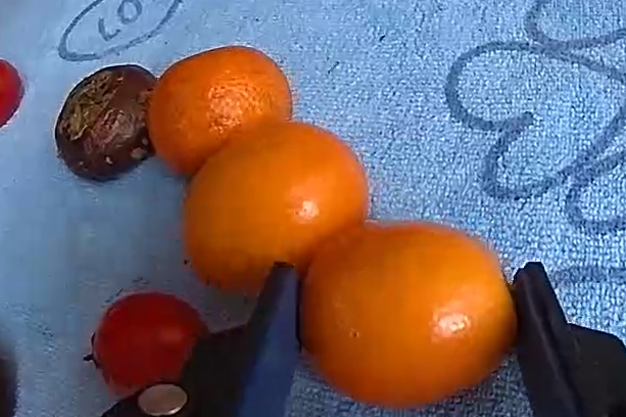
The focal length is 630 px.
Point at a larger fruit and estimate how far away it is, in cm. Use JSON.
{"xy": [207, 97], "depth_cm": 14.9}
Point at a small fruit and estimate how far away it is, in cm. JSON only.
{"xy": [282, 185], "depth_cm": 12.6}
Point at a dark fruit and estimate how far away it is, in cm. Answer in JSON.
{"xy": [100, 130], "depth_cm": 17.1}
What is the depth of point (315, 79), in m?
0.19
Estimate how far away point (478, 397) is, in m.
0.12
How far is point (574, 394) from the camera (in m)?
0.08
